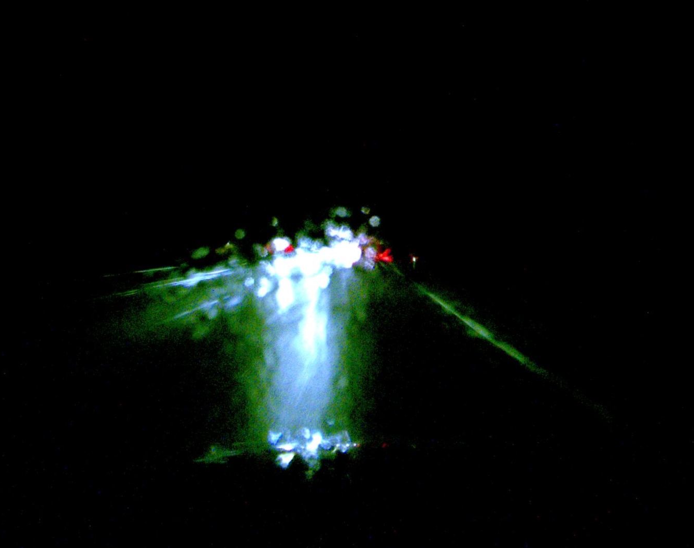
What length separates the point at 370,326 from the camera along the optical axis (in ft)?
29.9

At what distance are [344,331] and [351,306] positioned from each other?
319cm

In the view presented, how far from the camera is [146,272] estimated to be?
58.5ft

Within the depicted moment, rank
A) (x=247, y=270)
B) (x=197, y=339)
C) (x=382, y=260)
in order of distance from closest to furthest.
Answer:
(x=197, y=339) → (x=247, y=270) → (x=382, y=260)

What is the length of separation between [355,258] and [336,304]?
54.0ft

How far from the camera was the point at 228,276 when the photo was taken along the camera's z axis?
81.4ft

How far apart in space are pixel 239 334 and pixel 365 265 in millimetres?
20480

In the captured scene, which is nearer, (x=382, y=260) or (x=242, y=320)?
(x=242, y=320)

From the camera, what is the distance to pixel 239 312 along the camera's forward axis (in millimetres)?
11571

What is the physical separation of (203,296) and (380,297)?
7071 millimetres

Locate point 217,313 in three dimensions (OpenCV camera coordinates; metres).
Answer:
(-3.03, 0.91, 11.95)

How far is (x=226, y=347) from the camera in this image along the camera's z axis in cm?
735

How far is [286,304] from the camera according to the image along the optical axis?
1276cm

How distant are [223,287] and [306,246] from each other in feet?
30.9

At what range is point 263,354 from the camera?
709cm

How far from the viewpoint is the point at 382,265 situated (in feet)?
94.4

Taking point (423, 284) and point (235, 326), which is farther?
point (423, 284)

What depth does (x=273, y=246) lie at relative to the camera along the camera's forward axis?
47.1 metres

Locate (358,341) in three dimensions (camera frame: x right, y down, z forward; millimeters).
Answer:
(182, 1008, 7742)

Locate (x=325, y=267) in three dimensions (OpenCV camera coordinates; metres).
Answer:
(-1.23, -0.37, 28.69)

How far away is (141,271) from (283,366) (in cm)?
1268

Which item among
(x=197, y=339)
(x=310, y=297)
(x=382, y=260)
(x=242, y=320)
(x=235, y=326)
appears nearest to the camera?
(x=197, y=339)
